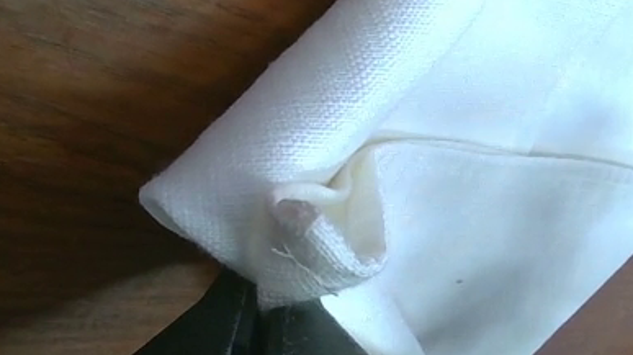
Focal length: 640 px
From the hand's current position, the off-white cloth napkin seen at x=498, y=115 is to the right.
